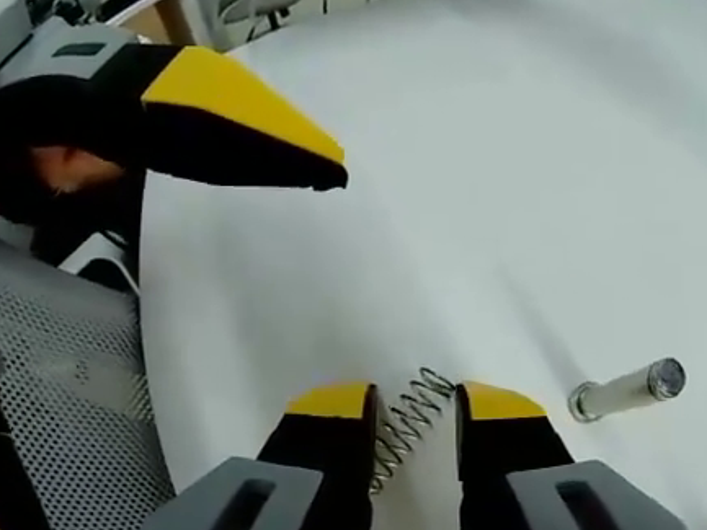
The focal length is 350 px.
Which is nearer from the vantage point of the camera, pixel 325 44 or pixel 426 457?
pixel 426 457

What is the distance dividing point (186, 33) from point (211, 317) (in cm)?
188.1

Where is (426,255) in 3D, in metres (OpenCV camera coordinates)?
(0.032, -0.004, 0.151)

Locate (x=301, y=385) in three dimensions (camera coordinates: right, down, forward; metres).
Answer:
(-0.022, 0.049, 0.134)

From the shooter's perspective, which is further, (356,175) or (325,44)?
(325,44)

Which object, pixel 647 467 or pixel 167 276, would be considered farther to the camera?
pixel 167 276

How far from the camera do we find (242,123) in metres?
0.062

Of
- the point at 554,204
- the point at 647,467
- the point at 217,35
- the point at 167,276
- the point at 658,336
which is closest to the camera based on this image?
the point at 647,467

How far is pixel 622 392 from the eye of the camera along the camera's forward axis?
0.074 meters

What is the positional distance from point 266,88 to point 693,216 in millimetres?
216

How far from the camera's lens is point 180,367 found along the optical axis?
0.149 metres

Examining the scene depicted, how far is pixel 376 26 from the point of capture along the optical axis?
10.98 inches

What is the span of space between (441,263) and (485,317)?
0.031 metres

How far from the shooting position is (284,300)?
0.155 m

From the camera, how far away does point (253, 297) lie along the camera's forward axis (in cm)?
15.9

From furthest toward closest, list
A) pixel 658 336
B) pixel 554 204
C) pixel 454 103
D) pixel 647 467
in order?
pixel 454 103, pixel 554 204, pixel 658 336, pixel 647 467

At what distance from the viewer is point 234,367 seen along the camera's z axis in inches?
5.67

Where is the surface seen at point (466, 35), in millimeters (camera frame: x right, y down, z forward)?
(94, -203, 246)

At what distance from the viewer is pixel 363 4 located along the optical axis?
32.5cm

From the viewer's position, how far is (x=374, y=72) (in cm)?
23.3

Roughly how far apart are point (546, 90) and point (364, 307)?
0.192 m

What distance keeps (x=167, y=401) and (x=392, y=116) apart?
8.09 inches

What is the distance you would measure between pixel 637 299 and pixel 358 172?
15.6 cm
